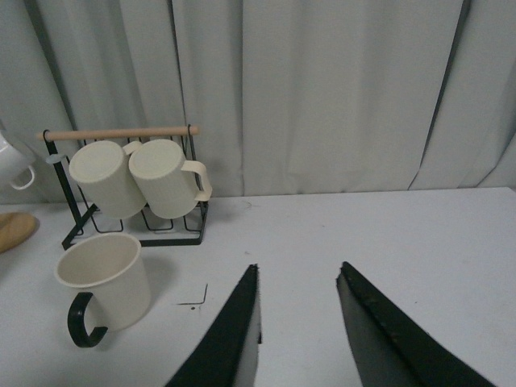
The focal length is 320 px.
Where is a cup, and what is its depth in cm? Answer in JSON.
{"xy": [102, 269], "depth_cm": 41.3}
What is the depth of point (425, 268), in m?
0.468
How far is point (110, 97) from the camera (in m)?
0.512
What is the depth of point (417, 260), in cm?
48.4
